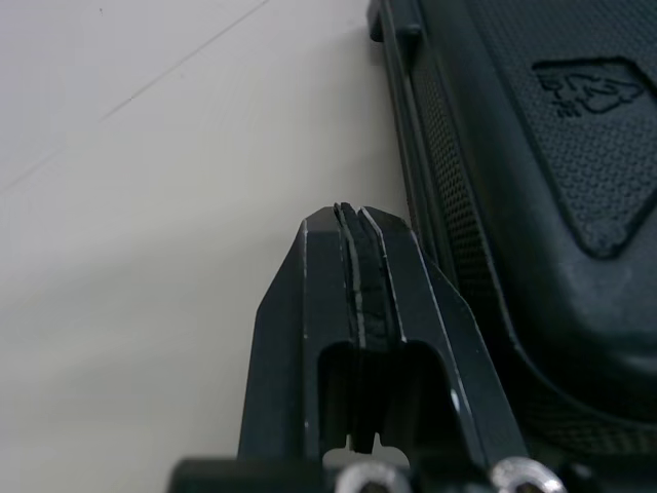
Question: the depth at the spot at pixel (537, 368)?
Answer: 62 mm

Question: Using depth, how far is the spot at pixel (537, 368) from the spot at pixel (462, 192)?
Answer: 35 mm

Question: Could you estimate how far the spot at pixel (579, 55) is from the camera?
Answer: 91 mm

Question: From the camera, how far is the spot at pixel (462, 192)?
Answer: 81 mm

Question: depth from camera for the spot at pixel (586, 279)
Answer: 61 mm

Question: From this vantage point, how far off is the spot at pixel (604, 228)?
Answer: 65 mm

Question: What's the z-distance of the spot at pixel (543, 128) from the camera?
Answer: 77 mm

